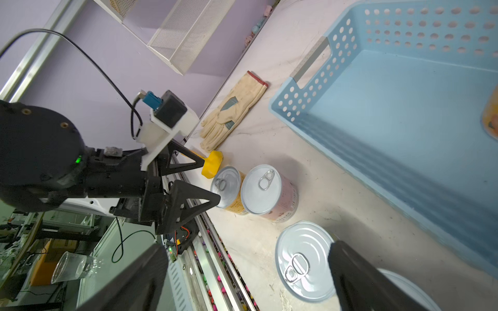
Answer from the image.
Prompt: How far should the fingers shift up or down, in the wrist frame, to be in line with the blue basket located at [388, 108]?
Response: 26 mm up

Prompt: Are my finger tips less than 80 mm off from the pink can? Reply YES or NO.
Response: NO

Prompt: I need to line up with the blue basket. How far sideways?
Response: 211 mm to the right

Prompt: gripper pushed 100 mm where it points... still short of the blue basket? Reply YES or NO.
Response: YES

